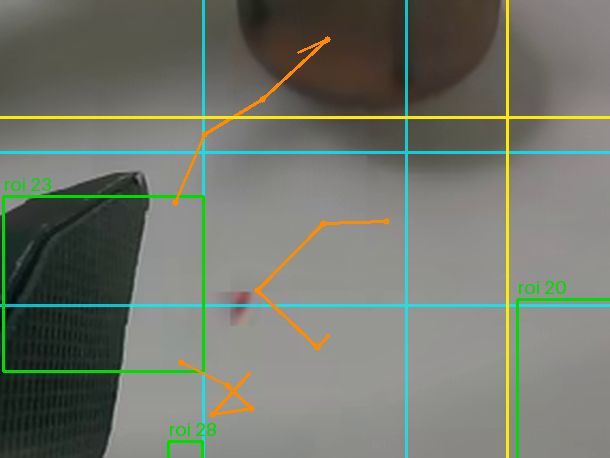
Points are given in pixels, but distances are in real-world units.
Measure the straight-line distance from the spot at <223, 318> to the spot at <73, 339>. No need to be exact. 9 inches
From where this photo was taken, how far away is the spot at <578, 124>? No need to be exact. 13 inches
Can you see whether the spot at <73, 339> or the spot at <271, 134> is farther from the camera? the spot at <271, 134>
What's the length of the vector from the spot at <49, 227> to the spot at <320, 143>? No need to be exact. 10 inches
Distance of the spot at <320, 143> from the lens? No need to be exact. 13 inches
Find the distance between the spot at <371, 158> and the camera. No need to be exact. 13 inches
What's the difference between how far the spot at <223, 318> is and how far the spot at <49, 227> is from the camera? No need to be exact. 9 inches
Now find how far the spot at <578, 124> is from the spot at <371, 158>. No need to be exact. 3 inches
